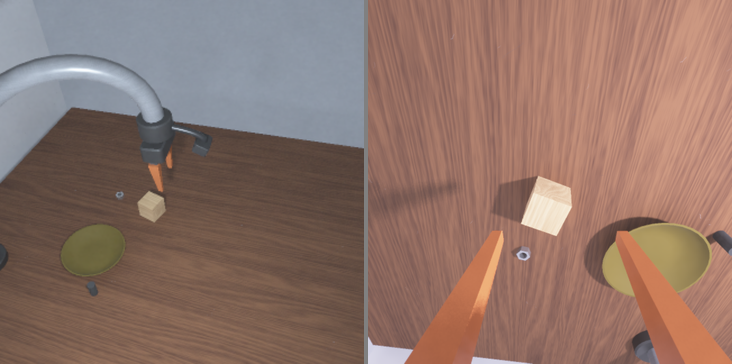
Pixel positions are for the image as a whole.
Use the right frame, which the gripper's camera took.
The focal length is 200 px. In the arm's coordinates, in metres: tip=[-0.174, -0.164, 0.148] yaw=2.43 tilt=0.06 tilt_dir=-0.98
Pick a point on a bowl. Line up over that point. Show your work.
Bowl: at (668, 253)
Spot straight below the gripper: (561, 158)
Gap right in the picture: about 0.168 m
Gap up in the picture: about -0.149 m
Picture right, in the arm's axes = (cos(yaw), sin(yaw)) = (cos(2.43), sin(2.43)) = (-0.757, 0.653)
Picture up, in the arm's axes = (-sin(yaw), cos(yaw)) = (-0.653, -0.757)
Move = gap right * picture right + gap up * picture up = 0.168 * (-0.757, 0.653) + (-0.149) * (-0.653, -0.757) = (-0.030, 0.222) m
New position = tip + move = (-0.174, -0.164) + (-0.030, 0.222) = (-0.204, 0.058) m
Distance to move = sqrt((-0.030)^2 + 0.222^2) = 0.224 m
Already lined up (within 0.02 m)? 0.224 >= 0.02, so no
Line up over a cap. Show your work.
Cap: at (723, 240)
Spot straight below the gripper: (561, 158)
Gap right in the picture: about 0.226 m
Gap up in the picture: about -0.107 m
Picture right, in the arm's axes = (cos(yaw), sin(yaw)) = (cos(2.43), sin(2.43)) = (-0.757, 0.653)
Picture up, in the arm's axes = (-sin(yaw), cos(yaw)) = (-0.653, -0.757)
Move = gap right * picture right + gap up * picture up = 0.226 * (-0.757, 0.653) + (-0.107) * (-0.653, -0.757) = (-0.101, 0.229) m
New position = tip + move = (-0.174, -0.164) + (-0.101, 0.229) = (-0.275, 0.065) m
Distance to move = sqrt((-0.101)^2 + 0.229^2) = 0.250 m
Already lined up (within 0.02 m)? 0.250 >= 0.02, so no
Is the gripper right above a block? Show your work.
Block: at (547, 206)
Spot straight below the gripper: (561, 158)
Gap right in the picture: about -0.015 m
Gap up in the picture: about -0.043 m
Picture right, in the arm's axes = (cos(yaw), sin(yaw)) = (cos(2.43), sin(2.43)) = (-0.757, 0.653)
Picture up, in the arm's axes = (-sin(yaw), cos(yaw)) = (-0.653, -0.757)
Move = gap right * picture right + gap up * picture up = -0.015 * (-0.757, 0.653) + (-0.043) * (-0.653, -0.757) = (0.039, 0.023) m
New position = tip + move = (-0.174, -0.164) + (0.039, 0.023) = (-0.135, -0.141) m
Distance to move = sqrt(0.039^2 + 0.023^2) = 0.045 m
Lined up (within 0.02 m)? 0.045 >= 0.02, so no
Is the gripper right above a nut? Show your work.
Nut: at (523, 255)
Spot straight below the gripper: (561, 158)
Gap right in the picture: about -0.056 m
Gap up in the picture: about -0.167 m
Picture right, in the arm's axes = (cos(yaw), sin(yaw)) = (cos(2.43), sin(2.43)) = (-0.757, 0.653)
Picture up, in the arm's axes = (-sin(yaw), cos(yaw)) = (-0.653, -0.757)
Move = gap right * picture right + gap up * picture up = -0.056 * (-0.757, 0.653) + (-0.167) * (-0.653, -0.757) = (0.151, 0.090) m
New position = tip + move = (-0.174, -0.164) + (0.151, 0.090) = (-0.023, -0.074) m
Distance to move = sqrt(0.151^2 + 0.090^2) = 0.176 m
Lined up (within 0.02 m)? 0.176 >= 0.02, so no
